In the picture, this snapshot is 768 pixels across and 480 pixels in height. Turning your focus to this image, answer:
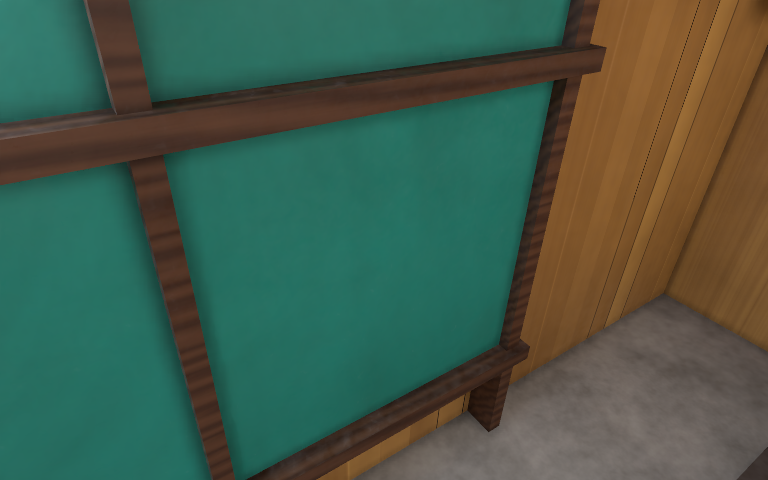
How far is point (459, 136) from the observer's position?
121.4cm

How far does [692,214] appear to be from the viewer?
2.562 m

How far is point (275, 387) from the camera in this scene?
1.257 metres

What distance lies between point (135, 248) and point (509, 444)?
1.669 m

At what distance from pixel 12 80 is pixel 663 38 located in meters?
1.812

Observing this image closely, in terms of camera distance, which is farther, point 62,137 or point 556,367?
point 556,367

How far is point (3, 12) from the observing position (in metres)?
0.641

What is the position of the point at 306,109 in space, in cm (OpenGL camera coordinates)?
(-13.5, 22.7, -86.9)

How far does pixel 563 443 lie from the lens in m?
2.013

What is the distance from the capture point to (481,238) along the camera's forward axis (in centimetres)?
146.1

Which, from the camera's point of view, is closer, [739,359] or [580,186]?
[580,186]

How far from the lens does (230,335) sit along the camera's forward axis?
3.600 feet

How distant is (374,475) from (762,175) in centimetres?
217.3

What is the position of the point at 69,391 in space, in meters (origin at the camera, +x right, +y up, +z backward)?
(-0.592, -0.285, -0.940)

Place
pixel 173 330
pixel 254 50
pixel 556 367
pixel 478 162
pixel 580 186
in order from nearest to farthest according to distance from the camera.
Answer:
pixel 254 50, pixel 173 330, pixel 478 162, pixel 580 186, pixel 556 367

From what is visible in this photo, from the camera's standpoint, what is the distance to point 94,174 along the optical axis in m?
0.790

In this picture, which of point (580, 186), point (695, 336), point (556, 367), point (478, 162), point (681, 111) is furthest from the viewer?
point (695, 336)

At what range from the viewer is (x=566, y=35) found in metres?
1.249

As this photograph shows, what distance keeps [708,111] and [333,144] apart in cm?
187.8

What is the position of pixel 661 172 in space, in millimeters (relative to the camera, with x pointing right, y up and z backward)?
(1186, 289, -2135)

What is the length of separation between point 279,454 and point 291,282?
1.885ft

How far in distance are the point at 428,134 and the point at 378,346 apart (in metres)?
0.620

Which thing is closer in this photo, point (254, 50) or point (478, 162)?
point (254, 50)
